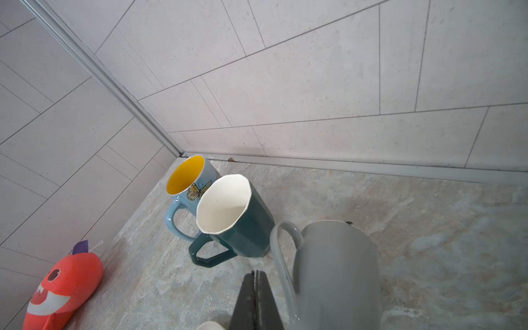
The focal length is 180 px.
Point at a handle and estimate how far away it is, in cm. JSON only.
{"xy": [208, 263], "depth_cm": 25.2}
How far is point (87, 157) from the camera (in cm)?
52.6
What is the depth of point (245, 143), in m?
0.470
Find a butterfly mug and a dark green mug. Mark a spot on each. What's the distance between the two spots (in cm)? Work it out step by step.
Butterfly mug: at (197, 180), depth ≈ 29.3 cm
Dark green mug: at (231, 205), depth ≈ 27.2 cm
Offset in the image plane ≈ 6.7 cm
Depth offset = 29.3 - 27.2 = 2.1 cm
Total distance = √(offset in the image plane² + depth offset²) = √(6.7² + 2.1²) = 7.0 cm
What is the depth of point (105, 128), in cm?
54.9
